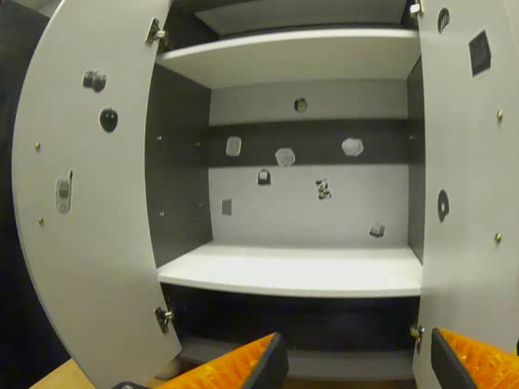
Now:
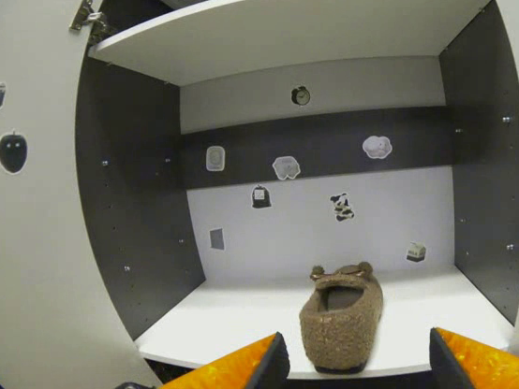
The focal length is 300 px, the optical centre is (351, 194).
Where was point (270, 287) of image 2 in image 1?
[262, 247]
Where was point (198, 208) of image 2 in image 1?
[215, 182]
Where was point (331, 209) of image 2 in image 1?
[315, 190]
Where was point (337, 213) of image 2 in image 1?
[319, 194]
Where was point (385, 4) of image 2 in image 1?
[357, 47]
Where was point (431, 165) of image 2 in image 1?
[392, 163]
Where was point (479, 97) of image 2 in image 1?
[420, 112]
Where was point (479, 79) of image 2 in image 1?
[421, 100]
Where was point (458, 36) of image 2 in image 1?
[415, 67]
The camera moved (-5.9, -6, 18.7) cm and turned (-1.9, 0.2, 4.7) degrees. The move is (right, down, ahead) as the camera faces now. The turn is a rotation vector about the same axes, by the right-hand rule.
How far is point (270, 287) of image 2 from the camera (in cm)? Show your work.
Same point in image 1: (262, 247)
Lens distortion: too large to triangulate
Depth by eye ≈ 52.9 cm
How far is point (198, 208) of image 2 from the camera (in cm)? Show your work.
Same point in image 1: (215, 182)
Lens distortion: too large to triangulate
Depth by eye ≈ 55.0 cm
